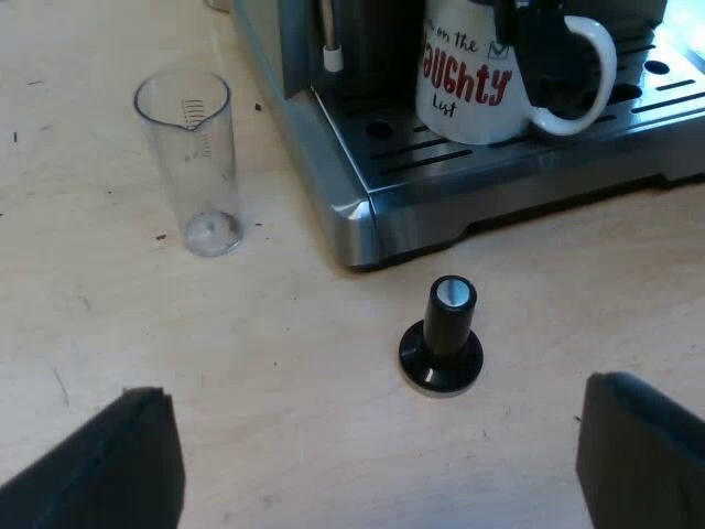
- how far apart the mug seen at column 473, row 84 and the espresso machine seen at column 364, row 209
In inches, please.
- About 3.9 in apart.
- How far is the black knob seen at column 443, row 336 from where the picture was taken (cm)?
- Maybe 36.0 cm.
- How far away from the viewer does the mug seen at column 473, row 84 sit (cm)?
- Somewhere near 40.0 cm.
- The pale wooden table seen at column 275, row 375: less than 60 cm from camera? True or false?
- true
